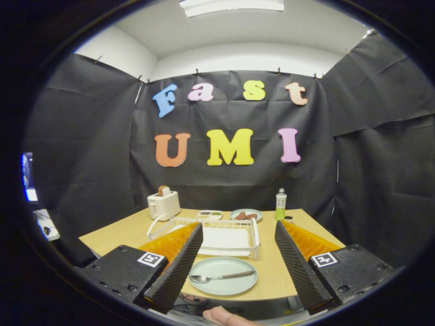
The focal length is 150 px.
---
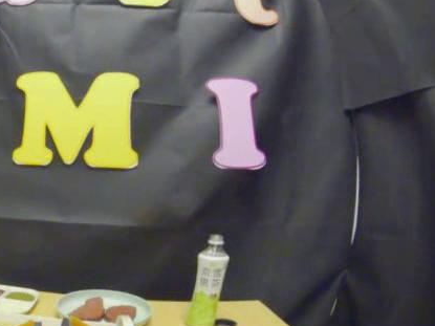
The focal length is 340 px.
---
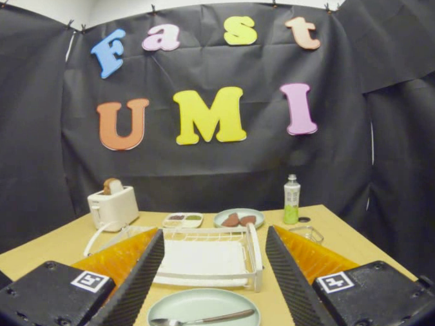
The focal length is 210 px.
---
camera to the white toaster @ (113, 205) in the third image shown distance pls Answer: 68.4 cm.
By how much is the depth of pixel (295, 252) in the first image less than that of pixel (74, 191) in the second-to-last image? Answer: 75.2 cm.
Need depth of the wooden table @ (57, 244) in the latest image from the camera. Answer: 49.0 cm.
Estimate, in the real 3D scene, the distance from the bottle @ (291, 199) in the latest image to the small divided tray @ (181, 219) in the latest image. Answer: 44.2 cm.
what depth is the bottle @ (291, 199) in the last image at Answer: 72.1 cm.
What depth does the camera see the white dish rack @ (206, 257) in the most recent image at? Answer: 51.0 cm.
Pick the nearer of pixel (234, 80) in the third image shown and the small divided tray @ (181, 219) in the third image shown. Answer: The small divided tray @ (181, 219) in the third image shown.
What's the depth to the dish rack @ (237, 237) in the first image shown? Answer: 53.9 cm.
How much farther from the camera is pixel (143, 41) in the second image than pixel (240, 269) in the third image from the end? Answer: 64.0 cm.
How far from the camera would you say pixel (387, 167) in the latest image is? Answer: 79.7 cm.
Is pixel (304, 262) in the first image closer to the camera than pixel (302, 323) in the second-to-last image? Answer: Yes.
